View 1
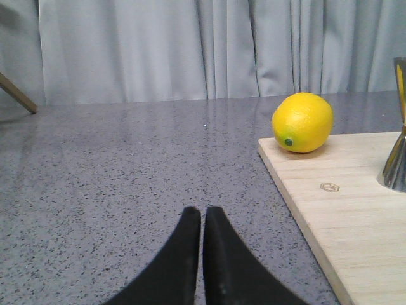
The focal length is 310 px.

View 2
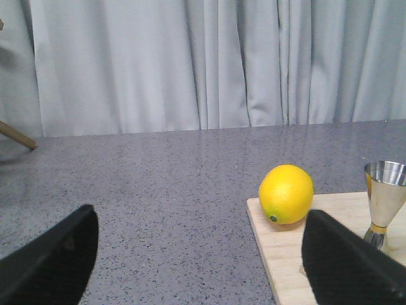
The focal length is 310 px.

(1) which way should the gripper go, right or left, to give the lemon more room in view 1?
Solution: left
